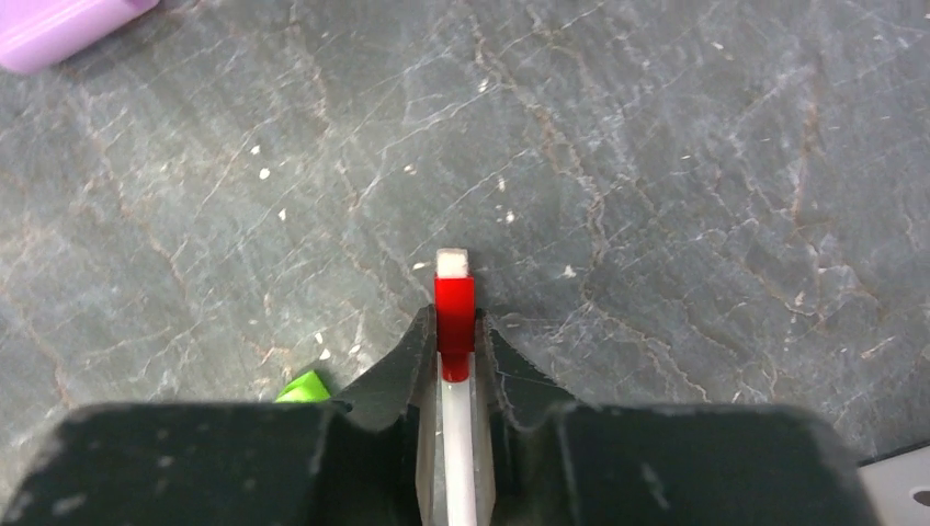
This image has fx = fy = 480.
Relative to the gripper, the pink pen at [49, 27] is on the left.
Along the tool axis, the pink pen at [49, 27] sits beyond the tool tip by 4.4cm.
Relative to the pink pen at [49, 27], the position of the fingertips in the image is lower.
